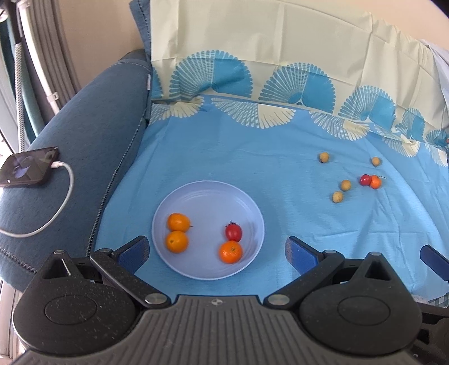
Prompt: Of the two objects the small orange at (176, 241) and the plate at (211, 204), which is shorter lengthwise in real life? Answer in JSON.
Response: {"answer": "small orange"}

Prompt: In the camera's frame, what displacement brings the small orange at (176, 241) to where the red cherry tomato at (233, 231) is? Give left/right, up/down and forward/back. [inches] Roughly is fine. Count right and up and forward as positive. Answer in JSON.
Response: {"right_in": 4, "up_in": 0, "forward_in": 1}

